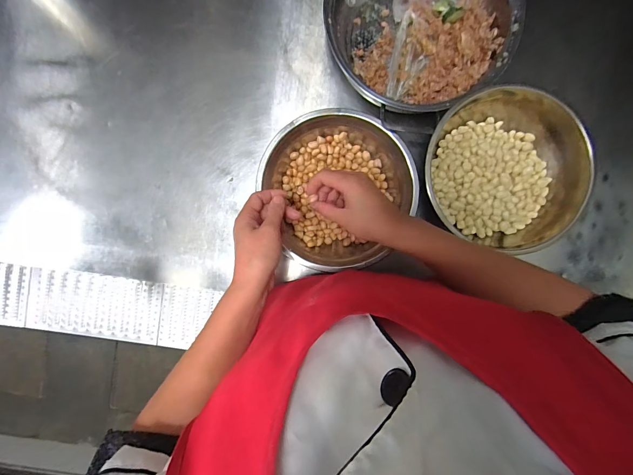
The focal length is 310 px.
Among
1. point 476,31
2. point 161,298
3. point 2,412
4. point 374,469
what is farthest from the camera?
point 2,412

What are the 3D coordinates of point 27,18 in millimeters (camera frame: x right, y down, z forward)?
(-477, -361, 505)

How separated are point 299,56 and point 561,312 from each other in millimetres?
495

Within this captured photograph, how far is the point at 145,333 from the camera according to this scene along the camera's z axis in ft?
4.372

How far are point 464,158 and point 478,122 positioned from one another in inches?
3.14

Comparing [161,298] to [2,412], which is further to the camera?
[2,412]

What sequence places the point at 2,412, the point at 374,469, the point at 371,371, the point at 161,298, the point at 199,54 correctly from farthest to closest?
the point at 2,412
the point at 161,298
the point at 199,54
the point at 371,371
the point at 374,469

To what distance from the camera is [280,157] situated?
459mm

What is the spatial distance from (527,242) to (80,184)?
723 mm

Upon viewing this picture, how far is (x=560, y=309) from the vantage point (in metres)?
0.279

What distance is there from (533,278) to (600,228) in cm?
33.9

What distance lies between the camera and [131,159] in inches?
19.97

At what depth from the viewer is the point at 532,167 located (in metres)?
0.469

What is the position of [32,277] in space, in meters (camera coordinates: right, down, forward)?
(-1.206, 0.169, 1.301)

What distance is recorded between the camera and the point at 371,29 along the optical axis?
1.652 ft

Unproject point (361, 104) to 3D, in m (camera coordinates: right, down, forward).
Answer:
(0.072, -0.216, 0.497)

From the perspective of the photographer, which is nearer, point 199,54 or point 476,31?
point 476,31

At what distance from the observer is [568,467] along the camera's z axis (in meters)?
0.128

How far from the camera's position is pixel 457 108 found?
416 mm

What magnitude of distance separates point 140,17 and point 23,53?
20.5 cm

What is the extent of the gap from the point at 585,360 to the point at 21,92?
2.577ft

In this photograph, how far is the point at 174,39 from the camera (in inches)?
19.84
